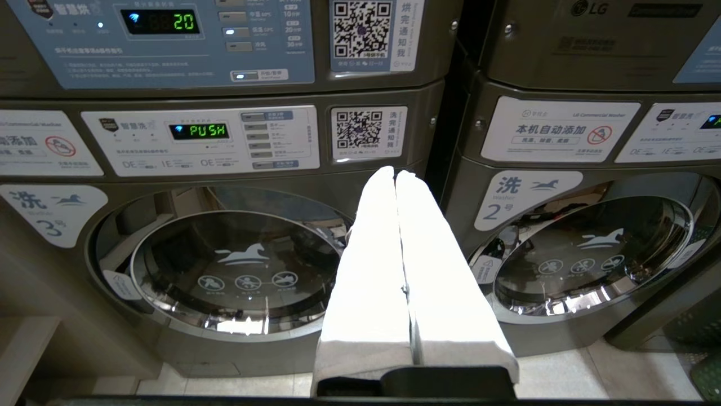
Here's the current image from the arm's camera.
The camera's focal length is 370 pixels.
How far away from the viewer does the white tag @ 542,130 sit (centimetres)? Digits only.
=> 51.7
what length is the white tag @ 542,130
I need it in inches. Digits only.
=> 7.6
